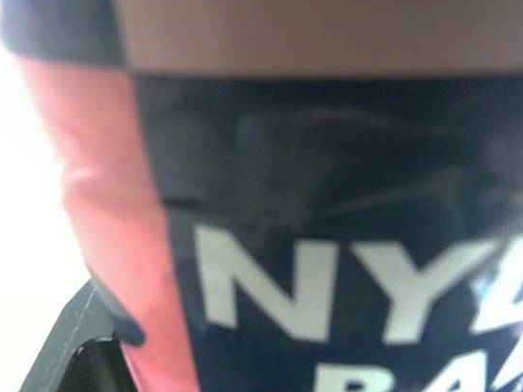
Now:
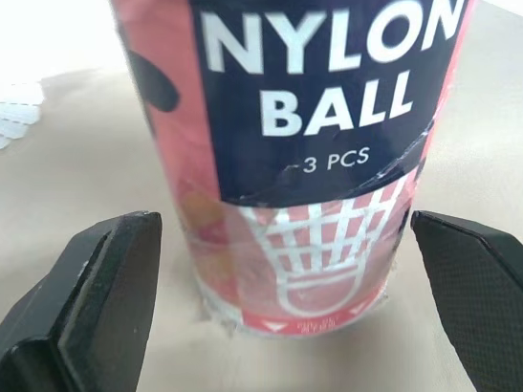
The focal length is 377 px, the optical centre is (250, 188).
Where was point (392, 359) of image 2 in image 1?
out of view
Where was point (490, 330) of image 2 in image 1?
out of view
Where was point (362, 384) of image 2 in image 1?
out of view
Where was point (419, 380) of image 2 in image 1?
out of view
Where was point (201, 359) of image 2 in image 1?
out of view
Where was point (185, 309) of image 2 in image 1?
out of view
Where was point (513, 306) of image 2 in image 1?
out of view
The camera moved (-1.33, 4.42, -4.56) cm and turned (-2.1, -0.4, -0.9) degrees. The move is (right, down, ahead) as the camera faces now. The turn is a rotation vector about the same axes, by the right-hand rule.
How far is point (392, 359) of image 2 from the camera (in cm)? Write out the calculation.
Match in image 1: out of view, so can't triangulate
Depth by eye ≈ 9.4 cm
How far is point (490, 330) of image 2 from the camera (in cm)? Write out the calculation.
Match in image 1: out of view, so can't triangulate
Depth by eye ≈ 7.1 cm
